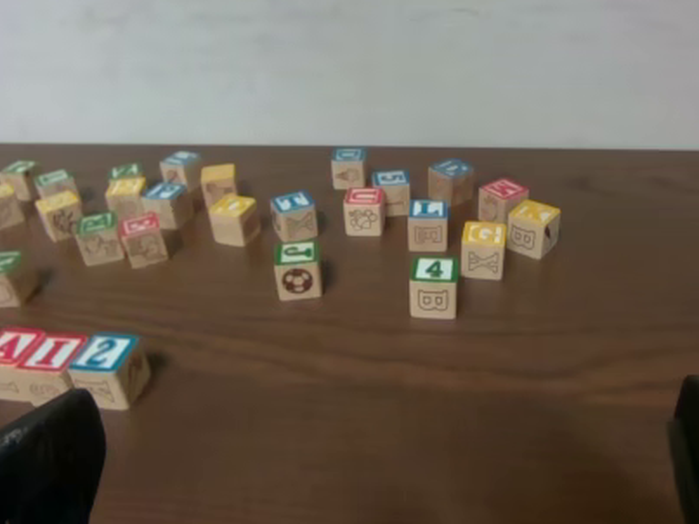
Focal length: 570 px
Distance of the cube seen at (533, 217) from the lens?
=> Around 42.0 cm.
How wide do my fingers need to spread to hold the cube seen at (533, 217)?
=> Around 4.0 cm.
